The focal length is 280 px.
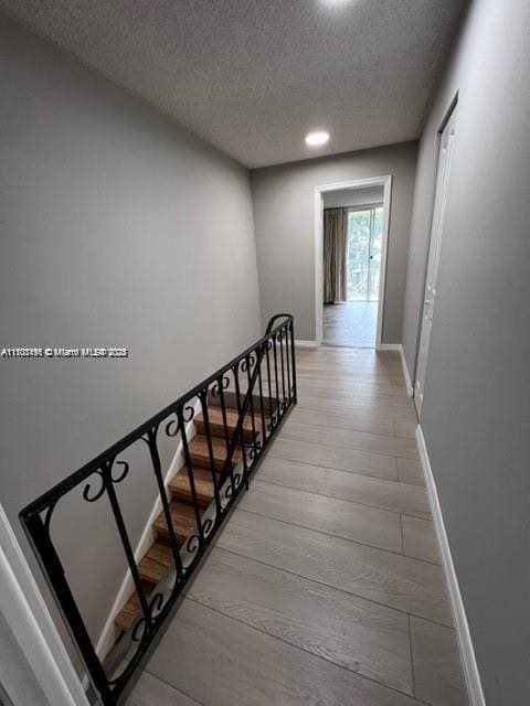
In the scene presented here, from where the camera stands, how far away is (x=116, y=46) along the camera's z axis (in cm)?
151

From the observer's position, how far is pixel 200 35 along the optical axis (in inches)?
57.3

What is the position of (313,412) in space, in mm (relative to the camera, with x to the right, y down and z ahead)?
(437, 538, 2576)

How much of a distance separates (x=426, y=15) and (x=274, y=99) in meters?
1.00

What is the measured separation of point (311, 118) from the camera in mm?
2373

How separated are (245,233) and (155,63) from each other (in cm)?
209

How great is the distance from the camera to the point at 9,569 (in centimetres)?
56

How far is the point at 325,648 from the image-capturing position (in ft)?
3.49

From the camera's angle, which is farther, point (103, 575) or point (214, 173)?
point (214, 173)

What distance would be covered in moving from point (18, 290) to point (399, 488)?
2.32 m

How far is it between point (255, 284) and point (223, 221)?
1.07 meters

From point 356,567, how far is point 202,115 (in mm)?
3179

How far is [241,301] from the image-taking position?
363 centimetres

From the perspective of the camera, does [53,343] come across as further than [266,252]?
No

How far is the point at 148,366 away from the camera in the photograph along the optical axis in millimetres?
2172

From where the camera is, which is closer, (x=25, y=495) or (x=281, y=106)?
(x=25, y=495)

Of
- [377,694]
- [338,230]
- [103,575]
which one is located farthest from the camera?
[338,230]

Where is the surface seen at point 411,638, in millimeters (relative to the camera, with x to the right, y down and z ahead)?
(551, 1075, 1065)

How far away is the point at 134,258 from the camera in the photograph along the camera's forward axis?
2.01m

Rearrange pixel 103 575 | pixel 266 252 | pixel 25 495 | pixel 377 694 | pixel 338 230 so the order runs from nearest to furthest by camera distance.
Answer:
pixel 377 694, pixel 25 495, pixel 103 575, pixel 266 252, pixel 338 230

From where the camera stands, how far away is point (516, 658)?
0.67 meters

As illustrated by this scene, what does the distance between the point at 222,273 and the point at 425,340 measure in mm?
2133

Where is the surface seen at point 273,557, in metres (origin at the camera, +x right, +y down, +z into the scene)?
(0.04, 1.01, 1.39)
